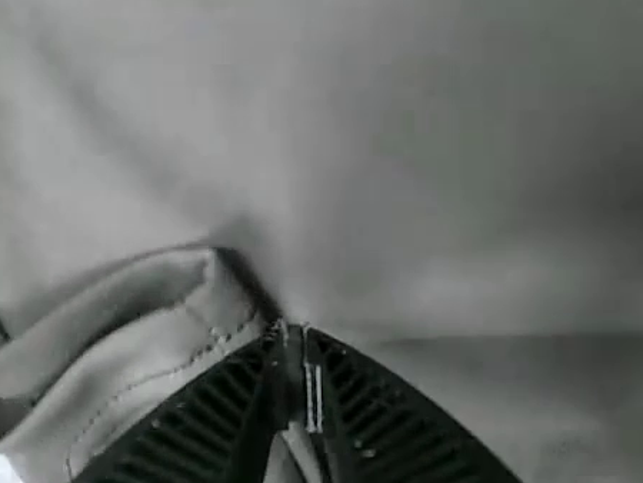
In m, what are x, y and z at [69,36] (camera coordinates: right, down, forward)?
(-0.052, -0.043, 0.136)

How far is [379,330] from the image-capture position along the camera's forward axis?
6.40 inches

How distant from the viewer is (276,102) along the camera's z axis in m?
0.14

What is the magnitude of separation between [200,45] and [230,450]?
84 millimetres

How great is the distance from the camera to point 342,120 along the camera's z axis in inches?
5.60

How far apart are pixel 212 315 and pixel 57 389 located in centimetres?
4.1

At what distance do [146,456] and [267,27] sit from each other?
0.283ft

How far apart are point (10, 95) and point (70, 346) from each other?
0.06 meters

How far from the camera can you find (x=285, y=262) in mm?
157

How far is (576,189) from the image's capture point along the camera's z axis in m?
0.15

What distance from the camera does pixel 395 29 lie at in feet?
0.43

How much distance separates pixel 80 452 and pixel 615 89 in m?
0.15

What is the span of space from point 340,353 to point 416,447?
0.03 metres

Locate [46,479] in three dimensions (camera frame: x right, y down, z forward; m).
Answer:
(-0.070, 0.061, 0.168)

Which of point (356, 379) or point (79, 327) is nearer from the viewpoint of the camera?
point (356, 379)

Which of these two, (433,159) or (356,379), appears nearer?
(356,379)

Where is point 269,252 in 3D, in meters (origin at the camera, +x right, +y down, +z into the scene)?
(-0.013, 0.003, 0.156)

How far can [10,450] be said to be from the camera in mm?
163

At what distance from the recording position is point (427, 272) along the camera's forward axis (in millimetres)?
156

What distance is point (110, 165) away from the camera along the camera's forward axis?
0.485ft
